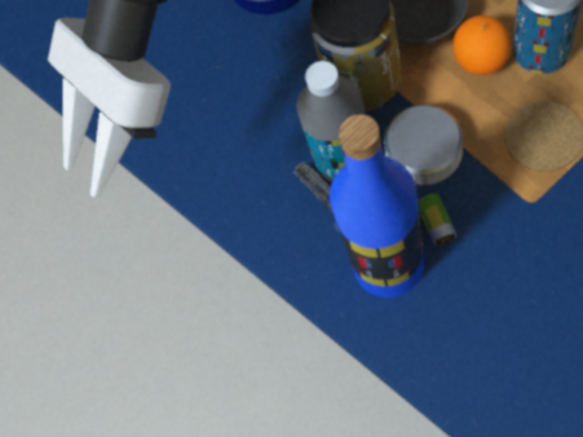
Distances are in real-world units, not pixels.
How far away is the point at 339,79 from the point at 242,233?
0.219 metres

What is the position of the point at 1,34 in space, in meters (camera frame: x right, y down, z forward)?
(-0.361, -0.230, 1.149)

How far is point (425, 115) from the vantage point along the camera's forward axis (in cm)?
96.1

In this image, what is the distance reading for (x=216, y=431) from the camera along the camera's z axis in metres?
1.809

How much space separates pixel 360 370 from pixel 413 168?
936 millimetres

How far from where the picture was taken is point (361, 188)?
0.725m

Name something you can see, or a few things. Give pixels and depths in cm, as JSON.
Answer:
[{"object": "can", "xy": [547, 16], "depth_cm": 88.9}, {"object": "jar", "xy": [358, 36], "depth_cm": 88.5}]

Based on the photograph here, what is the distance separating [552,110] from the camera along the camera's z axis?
971mm

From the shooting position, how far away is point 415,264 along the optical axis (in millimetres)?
876

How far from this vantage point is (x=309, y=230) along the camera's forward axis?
974 mm

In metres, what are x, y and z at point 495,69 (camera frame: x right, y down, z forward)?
(0.227, -0.166, 0.977)

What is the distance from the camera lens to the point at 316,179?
0.969m

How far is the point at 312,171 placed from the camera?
3.202ft
